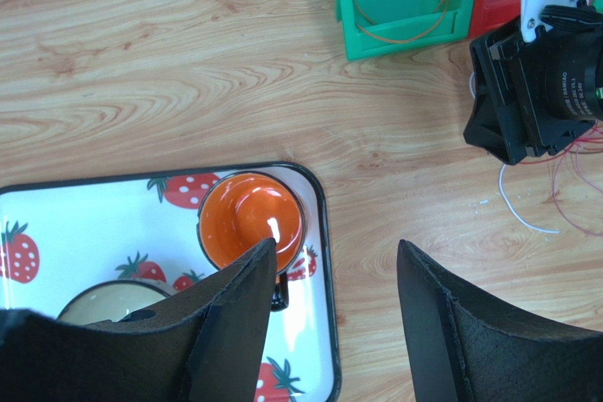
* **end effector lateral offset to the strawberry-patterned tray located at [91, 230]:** Left 258 mm.
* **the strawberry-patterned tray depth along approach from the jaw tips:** 135 mm.
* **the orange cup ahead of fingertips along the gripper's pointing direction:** 114 mm.
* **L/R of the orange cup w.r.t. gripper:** Left.
